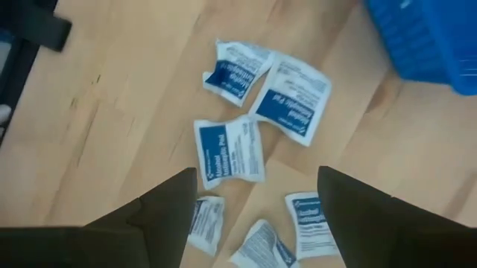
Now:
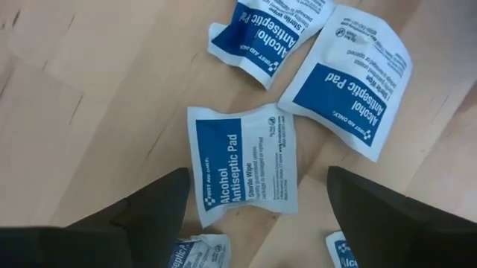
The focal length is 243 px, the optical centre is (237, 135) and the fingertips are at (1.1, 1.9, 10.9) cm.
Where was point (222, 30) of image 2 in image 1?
[210, 75]
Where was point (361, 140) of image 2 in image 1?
[298, 133]
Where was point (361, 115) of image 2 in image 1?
[295, 118]
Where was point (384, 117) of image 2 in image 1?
[313, 118]
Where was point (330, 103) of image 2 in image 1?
[276, 112]
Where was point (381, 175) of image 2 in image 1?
[316, 155]
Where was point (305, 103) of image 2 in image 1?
[263, 114]
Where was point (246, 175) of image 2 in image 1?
[231, 159]
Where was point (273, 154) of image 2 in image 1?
[248, 145]
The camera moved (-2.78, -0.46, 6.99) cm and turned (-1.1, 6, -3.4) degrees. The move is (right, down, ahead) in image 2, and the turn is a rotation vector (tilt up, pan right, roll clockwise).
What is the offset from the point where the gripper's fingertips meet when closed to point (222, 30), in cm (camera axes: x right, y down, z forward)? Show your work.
In image 1: (210, 75)
Lens distortion: small
With the camera's turn undone = (210, 75) rotated by (1.1, -6, 3.4) degrees = (188, 67)
Parallax in y = 67 - 30 = 37 px
Pixels from centre = 67 - 135 = -68 px
Depth = (focal length * move down - pixels from centre * move ahead) / parallax = (243 * (-0.46) - (-68) * 6.99) / 37 = (-111.78 - (-475.32)) / 37 = 363.54 / 37 = 9.8 cm
Right of the camera = (x - centre x) * depth / focal length = (222 - 237) * 9.8 / 243 = -0.6 cm
Down from the camera = (y - centre y) * depth / focal length = (30 - 135) * 9.8 / 243 = -4.2 cm
From the fingertips = (right, down, depth) - fingertips = (-0.6, -4.2, 9.8) - (1.1, 1.9, 10.9) = (-1.7, -6.1, -1.1) cm
Would the fingertips close on that exact spot? no
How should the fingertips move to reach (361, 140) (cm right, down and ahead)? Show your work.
In image 1: (298, 133)
Lens distortion: small
With the camera's turn undone = (298, 133) rotated by (1.1, -6, 3.4) degrees = (272, 131)
Parallax in x = 272 - 361 = -89 px
Pixels from centre = 272 - 237 = 35 px
Depth = (focal length * move right - pixels from centre * move ahead) / parallax = (243 * (-2.78) - 35 * 6.99) / (-89) = (-675.54 - 244.65) / (-89) = -920.19 / (-89) = 10.3 cm
Right of the camera = (x - centre x) * depth / focal length = (361 - 237) * 10.3 / 243 = 5.3 cm
Down from the camera = (y - centre y) * depth / focal length = (140 - 135) * 10.3 / 243 = 0.2 cm
From the fingertips = (right, down, depth) - fingertips = (5.3, 0.2, 10.3) - (1.1, 1.9, 10.9) = (4.2, -1.7, -0.6) cm
Would the fingertips close on that exact spot? maybe
